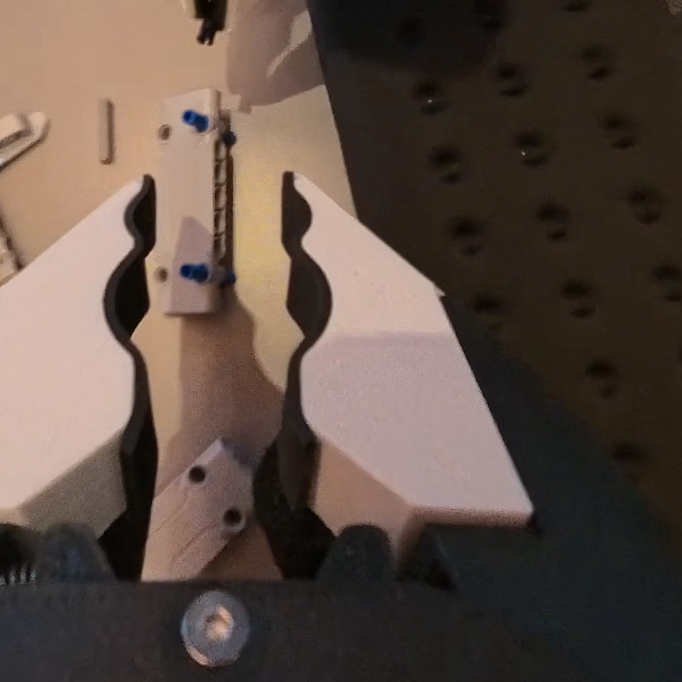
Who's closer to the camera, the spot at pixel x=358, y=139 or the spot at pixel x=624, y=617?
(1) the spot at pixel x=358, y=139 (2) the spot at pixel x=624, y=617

2

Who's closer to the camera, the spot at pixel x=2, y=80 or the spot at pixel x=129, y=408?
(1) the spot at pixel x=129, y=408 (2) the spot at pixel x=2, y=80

1

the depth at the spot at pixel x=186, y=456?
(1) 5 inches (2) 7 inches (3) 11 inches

2

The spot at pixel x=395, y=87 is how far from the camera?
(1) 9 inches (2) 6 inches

2

